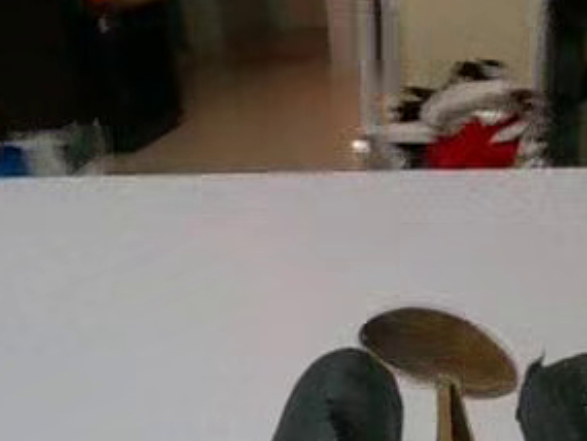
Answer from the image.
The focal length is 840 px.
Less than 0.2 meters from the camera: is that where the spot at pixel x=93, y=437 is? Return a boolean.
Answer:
False
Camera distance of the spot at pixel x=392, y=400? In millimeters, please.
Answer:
94 millimeters.
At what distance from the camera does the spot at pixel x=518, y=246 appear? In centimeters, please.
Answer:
42.1 centimeters.
